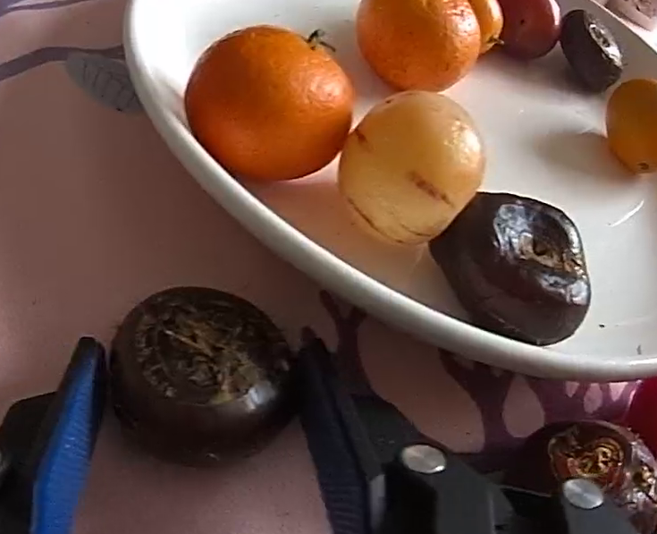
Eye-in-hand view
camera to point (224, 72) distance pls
The camera is 12.5 centimeters from point (224, 72).

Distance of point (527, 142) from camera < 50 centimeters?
Yep

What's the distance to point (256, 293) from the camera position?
About 14.2 centimeters from the camera.

